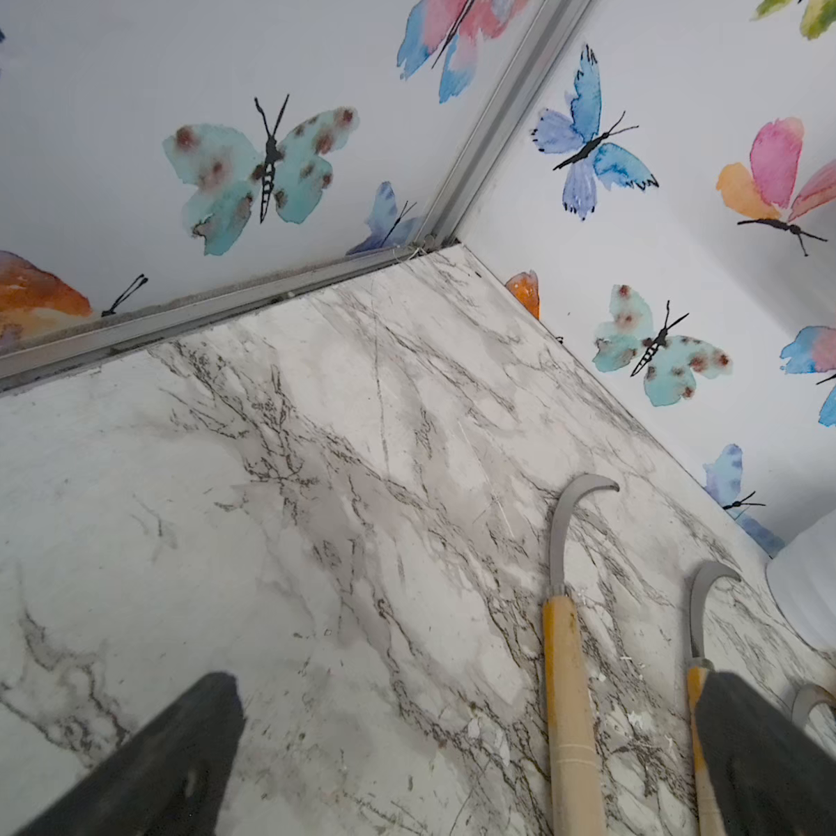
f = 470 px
### If the blade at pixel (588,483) were nudged toward the picture's centre line, which way would it travel, left or right?
Left

### Suppose the image is mirrored so that its top and bottom trade places. Is the wooden handle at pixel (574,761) then on the right or left side?
Right

### From the camera's view, if the gripper moved a little rightward, would the space between it and the wooden handle get smaller or larger?
Smaller

### First claim: the wooden handle is nearer the camera than the blade. Second claim: the blade is nearer the camera than the wooden handle. Which is false, the first claim or the second claim?
The second claim

